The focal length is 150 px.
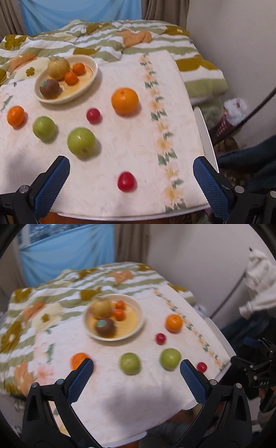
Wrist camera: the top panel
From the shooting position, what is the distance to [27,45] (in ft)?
2.507

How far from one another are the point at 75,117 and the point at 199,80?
488 mm

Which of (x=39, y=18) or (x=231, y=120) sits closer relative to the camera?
(x=231, y=120)

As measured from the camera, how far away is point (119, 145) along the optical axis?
0.925 feet

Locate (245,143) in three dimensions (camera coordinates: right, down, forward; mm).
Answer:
(604, 167, 646)

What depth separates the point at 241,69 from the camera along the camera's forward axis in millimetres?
638

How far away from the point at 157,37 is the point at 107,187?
0.983m

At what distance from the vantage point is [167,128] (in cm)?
30.4

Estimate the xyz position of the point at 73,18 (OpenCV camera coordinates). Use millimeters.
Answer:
(-688, -1040, 1254)

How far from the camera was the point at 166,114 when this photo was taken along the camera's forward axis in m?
0.327

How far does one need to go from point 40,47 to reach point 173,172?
1.114m

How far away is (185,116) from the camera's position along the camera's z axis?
312 millimetres

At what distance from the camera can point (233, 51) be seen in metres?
0.669

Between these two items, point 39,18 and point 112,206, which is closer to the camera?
point 112,206

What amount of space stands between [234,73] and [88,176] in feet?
2.888

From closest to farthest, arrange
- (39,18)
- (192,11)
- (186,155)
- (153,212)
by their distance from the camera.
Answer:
(153,212) → (186,155) → (192,11) → (39,18)

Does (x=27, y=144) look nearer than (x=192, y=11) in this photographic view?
Yes

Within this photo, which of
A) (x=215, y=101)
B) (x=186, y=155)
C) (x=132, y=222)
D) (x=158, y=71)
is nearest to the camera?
(x=186, y=155)

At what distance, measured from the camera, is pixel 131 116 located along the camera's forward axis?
32.4 centimetres

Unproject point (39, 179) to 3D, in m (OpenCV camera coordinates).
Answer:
(-0.059, 0.041, 0.067)

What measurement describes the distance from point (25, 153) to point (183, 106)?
389 mm

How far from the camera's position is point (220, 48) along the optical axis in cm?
79.3

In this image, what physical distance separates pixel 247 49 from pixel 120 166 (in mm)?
796
